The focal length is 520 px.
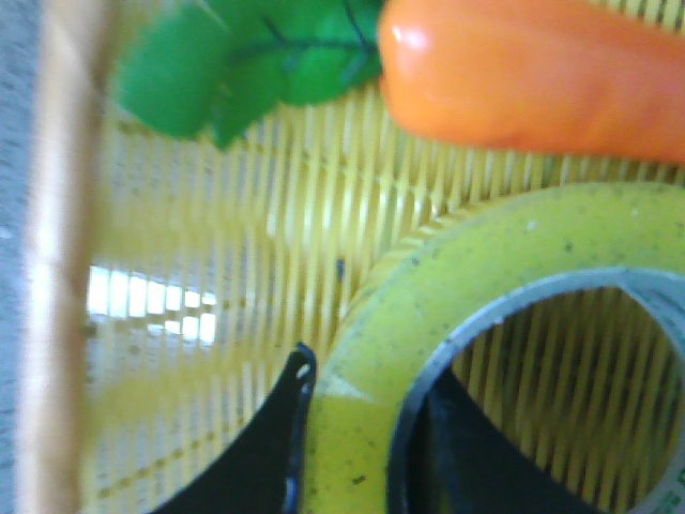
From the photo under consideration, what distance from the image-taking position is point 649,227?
0.310 feet

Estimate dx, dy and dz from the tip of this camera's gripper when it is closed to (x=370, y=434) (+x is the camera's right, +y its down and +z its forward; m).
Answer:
(0.003, 0.001, -0.026)

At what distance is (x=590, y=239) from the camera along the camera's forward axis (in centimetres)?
9.3

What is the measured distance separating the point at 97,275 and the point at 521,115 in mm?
110

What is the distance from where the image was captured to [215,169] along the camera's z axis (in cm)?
14.3

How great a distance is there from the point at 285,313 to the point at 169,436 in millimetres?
48

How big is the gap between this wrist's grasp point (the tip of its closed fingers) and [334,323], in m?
0.05

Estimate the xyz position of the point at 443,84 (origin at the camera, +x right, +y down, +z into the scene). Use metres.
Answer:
(0.024, -0.041, 0.132)

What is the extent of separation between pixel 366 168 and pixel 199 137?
54 millimetres

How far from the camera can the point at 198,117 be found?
0.406 feet

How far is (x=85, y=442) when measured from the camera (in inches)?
4.91

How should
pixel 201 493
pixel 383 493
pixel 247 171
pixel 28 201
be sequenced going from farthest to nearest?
pixel 28 201
pixel 247 171
pixel 383 493
pixel 201 493

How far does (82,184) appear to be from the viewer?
116mm

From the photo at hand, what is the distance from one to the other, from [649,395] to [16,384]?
0.696 feet

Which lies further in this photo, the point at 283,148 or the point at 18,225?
the point at 18,225

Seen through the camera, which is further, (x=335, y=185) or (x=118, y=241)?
(x=335, y=185)

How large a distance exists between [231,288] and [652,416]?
0.437ft

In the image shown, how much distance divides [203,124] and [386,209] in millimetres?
65

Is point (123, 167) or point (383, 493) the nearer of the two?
point (383, 493)

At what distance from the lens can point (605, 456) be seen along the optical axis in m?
0.16

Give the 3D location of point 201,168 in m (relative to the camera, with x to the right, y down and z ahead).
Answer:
(-0.038, -0.020, 0.139)

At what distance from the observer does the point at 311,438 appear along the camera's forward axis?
3.69 inches

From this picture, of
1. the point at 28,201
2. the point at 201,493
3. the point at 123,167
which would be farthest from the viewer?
the point at 28,201

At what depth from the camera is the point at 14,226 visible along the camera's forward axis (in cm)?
18.8

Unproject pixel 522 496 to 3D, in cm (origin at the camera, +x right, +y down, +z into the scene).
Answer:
(2.2, 3.1, 6.5)

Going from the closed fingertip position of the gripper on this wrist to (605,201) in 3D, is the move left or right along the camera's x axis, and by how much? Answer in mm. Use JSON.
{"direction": "right", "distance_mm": 45}

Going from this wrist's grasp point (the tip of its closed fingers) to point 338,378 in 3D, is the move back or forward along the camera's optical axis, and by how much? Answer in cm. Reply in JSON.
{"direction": "back", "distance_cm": 2.2}
